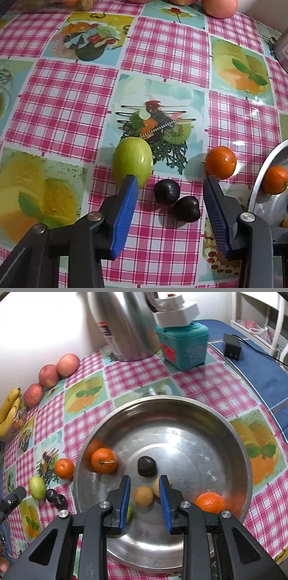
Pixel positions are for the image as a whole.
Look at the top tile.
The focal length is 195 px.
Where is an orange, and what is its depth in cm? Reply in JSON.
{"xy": [221, 162], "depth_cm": 19.2}
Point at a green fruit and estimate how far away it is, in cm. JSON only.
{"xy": [132, 161], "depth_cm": 16.7}
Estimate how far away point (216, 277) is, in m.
0.170
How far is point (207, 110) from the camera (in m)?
0.246
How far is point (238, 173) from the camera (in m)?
0.224
